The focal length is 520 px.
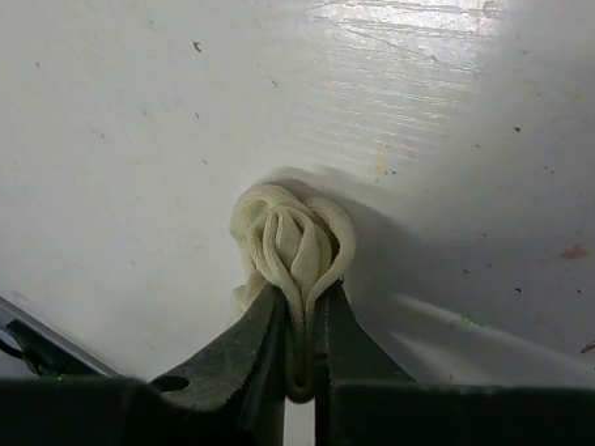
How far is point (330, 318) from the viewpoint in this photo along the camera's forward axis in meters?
0.11

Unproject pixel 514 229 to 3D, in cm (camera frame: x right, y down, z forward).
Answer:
(4.8, 0.1, 11.1)

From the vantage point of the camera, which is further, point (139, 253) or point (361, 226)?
point (139, 253)

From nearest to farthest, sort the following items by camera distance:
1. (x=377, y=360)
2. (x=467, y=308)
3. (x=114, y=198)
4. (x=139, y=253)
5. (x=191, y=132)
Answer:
(x=377, y=360) < (x=467, y=308) < (x=191, y=132) < (x=114, y=198) < (x=139, y=253)

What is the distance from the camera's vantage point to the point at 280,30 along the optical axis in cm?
11.7

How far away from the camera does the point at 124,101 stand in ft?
0.56

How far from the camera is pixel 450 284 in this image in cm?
13.3

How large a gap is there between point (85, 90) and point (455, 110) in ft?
0.44

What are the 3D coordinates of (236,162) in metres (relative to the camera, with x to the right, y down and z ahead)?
(-0.018, -0.018, 0.156)

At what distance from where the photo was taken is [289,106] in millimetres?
129

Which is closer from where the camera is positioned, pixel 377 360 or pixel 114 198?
pixel 377 360

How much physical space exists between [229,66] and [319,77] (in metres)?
0.03

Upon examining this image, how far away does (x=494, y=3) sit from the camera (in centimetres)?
8.6

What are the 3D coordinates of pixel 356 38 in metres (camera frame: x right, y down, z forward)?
(0.012, -0.038, 0.107)

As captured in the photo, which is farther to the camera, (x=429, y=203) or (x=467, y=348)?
(x=467, y=348)

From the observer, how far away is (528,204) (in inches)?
4.14

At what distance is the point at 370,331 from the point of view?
0.549 feet

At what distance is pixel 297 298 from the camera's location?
0.441ft

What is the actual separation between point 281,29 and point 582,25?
63 millimetres

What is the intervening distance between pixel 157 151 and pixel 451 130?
0.11m

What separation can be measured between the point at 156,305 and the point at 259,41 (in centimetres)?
18.1

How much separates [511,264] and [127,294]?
0.22 meters

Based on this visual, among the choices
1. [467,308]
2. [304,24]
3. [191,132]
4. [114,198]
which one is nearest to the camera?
[304,24]
